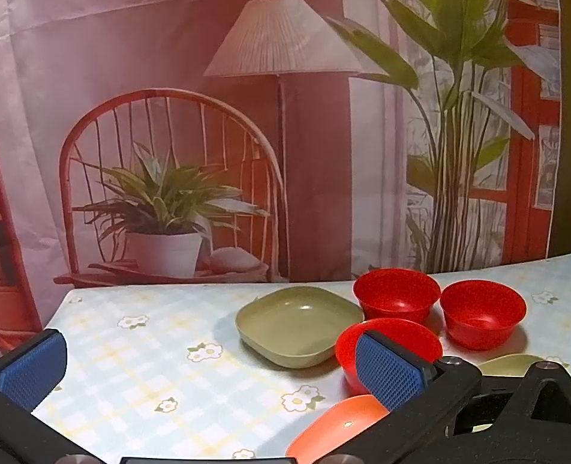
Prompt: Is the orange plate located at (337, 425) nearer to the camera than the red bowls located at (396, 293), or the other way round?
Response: the orange plate

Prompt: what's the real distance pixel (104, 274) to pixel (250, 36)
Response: 49.9 cm

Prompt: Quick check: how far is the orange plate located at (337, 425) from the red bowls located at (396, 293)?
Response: 24.8 cm

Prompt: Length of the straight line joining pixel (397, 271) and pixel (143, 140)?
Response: 43.7 cm

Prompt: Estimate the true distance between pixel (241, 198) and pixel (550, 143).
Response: 53.7 cm

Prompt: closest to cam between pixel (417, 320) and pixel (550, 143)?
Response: pixel (417, 320)

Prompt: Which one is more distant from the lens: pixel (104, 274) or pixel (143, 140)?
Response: pixel (104, 274)

